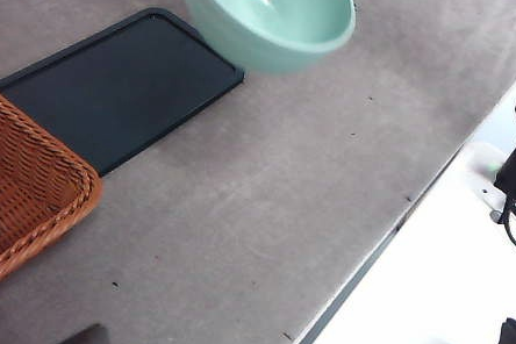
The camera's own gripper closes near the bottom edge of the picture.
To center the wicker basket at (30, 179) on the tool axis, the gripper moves 10 inches left and 3 inches down.
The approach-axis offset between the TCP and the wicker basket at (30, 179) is 14 inches.
